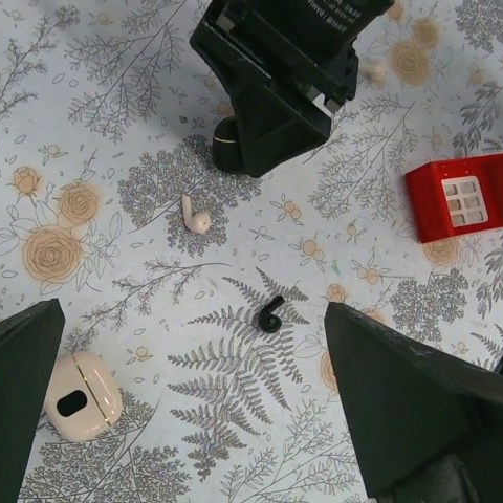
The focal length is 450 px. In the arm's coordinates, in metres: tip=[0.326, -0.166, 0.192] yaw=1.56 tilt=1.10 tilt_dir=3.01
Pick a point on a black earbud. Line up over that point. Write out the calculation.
Black earbud: at (268, 320)
Where the gripper would land: (135, 334)
Error right in the picture ≈ 0.097 m
Error up in the picture ≈ 0.011 m
Picture right, in the arm's axes = (cos(yaw), sin(yaw)) = (cos(1.56), sin(1.56)) = (0.011, 1.000)
Picture up, in the arm's axes = (-sin(yaw), cos(yaw)) = (-1.000, 0.011)
Move = error right × picture right + error up × picture up = 0.097 × (0.011, 1.000) + 0.011 × (-1.000, 0.011) = (-0.010, 0.097) m
Goal = tip + move = (0.326, -0.166) + (-0.010, 0.097) = (0.316, -0.069) m
Length of the move = √((-0.010)² + 0.097²) = 0.098 m
Lined up to begin with (within 0.02 m)? 0.098 ≥ 0.02, so no
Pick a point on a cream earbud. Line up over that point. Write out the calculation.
Cream earbud: at (197, 220)
Where the gripper would land: (135, 334)
Error right in the picture ≈ 0.040 m
Error up in the picture ≈ 0.082 m
Picture right, in the arm's axes = (cos(yaw), sin(yaw)) = (cos(1.56), sin(1.56)) = (0.011, 1.000)
Picture up, in the arm's axes = (-sin(yaw), cos(yaw)) = (-1.000, 0.011)
Move = error right × picture right + error up × picture up = 0.040 × (0.011, 1.000) + 0.082 × (-1.000, 0.011) = (-0.082, 0.041) m
Goal = tip + move = (0.326, -0.166) + (-0.082, 0.041) = (0.244, -0.125) m
Length of the move = √((-0.082)² + 0.041²) = 0.092 m
Lined up to begin with (within 0.02 m)? 0.092 ≥ 0.02, so no
